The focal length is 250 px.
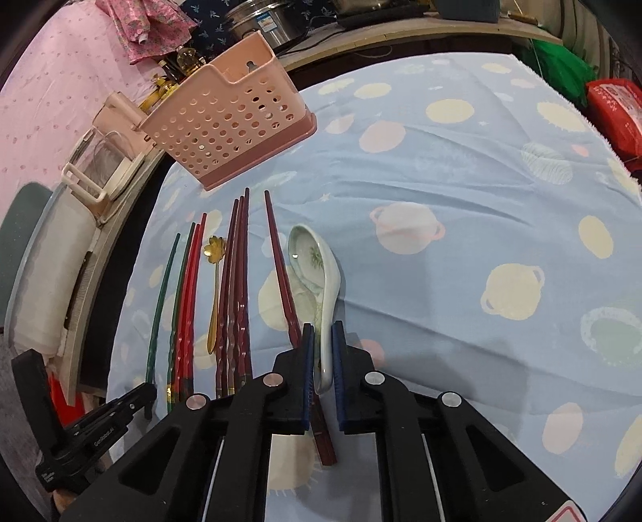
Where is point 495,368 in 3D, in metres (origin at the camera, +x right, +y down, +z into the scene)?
(0.088, 0.050, 0.097)

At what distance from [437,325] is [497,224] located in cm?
7.6

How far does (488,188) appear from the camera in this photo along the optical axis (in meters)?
0.14

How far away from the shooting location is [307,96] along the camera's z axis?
1.088ft

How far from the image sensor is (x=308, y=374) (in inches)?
3.15

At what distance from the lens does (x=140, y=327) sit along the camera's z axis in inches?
9.93

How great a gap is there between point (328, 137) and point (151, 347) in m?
0.31

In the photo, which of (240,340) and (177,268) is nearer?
(240,340)

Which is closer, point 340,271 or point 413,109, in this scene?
point 340,271

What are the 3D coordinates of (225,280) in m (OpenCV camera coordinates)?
(-0.086, 0.010, 0.206)

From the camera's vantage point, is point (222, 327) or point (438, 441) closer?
point (438, 441)

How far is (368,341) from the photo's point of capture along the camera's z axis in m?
0.14

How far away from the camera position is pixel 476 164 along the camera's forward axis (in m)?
0.15

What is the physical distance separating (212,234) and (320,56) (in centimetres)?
48.8

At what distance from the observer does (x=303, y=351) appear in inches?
3.67

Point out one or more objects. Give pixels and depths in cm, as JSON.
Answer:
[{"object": "dark red chopstick", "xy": [280, 273], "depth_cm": 18.3}, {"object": "ceramic spoon", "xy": [316, 276], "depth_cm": 16.4}]

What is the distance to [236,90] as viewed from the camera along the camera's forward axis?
0.661ft

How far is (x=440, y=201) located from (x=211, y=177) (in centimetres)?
29.3
